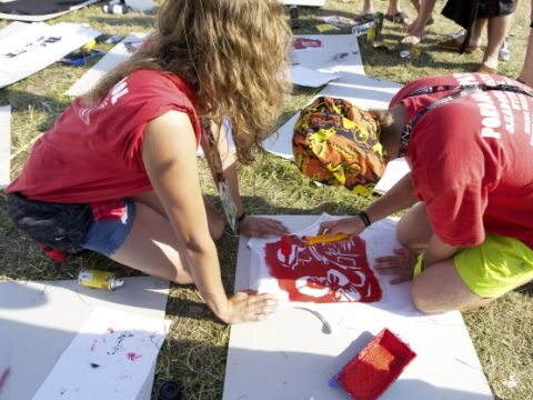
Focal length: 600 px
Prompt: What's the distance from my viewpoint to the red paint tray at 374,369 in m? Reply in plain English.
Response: The range from the camera to the red paint tray at 374,369 is 1.47 metres.

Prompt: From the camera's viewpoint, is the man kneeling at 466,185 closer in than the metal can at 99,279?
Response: yes

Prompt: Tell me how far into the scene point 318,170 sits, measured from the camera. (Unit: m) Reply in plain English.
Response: The distance from the camera to point 318,170 is 1.34 metres.

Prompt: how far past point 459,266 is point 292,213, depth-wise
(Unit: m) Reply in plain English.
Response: Measured from the camera, point 292,213 sits behind point 459,266 by 0.37 metres.

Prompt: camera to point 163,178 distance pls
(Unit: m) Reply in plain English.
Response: In this image, the depth of point 163,178 is roughly 1.26 metres.

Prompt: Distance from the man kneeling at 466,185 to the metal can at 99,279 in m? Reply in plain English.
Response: As the crow flies, the metal can at 99,279 to the man kneeling at 466,185 is 1.01 metres.

